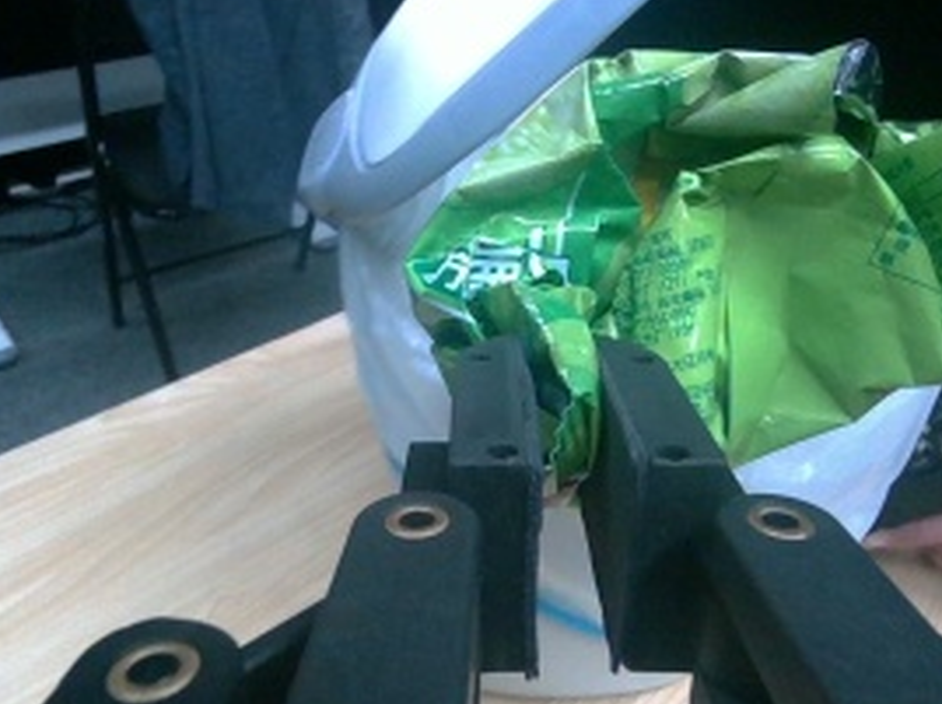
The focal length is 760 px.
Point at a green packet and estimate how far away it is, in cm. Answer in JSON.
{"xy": [702, 211], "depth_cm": 12.1}
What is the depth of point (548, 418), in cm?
10.0
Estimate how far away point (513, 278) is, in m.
0.109
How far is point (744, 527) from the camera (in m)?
0.072
